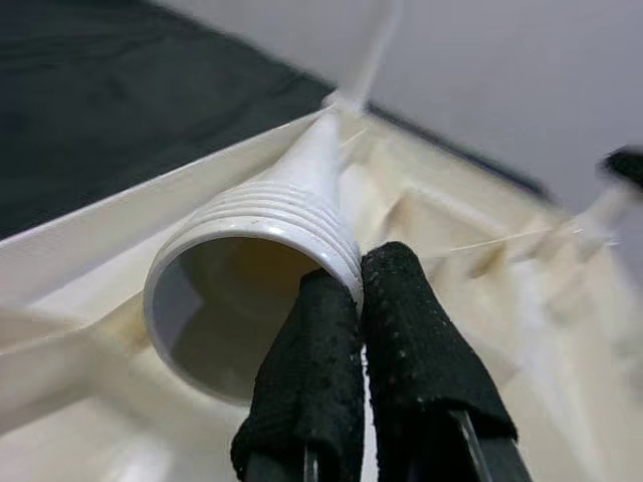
[request] Calculate the distance from point (x=23, y=200) to point (x=136, y=98).
A. 3.9 inches
B. 1.2 inches
C. 2.2 inches
D. 7.1 inches
[reply] D
[request] Between point (x=23, y=200) and point (x=306, y=364), which is at greater depth?
A. point (x=23, y=200)
B. point (x=306, y=364)
[reply] A
[request] Which of these is closer to the viewer: point (x=292, y=313) or point (x=170, y=112)?
A. point (x=170, y=112)
B. point (x=292, y=313)
[reply] B
[request] What depth does the camera see point (x=283, y=107) at?
A. 17.6 inches
B. 36.8 inches
C. 8.4 inches
[reply] A
[request] Do you think point (x=451, y=352) or point (x=136, y=98) is closer to the camera?
A. point (x=451, y=352)
B. point (x=136, y=98)
[reply] A
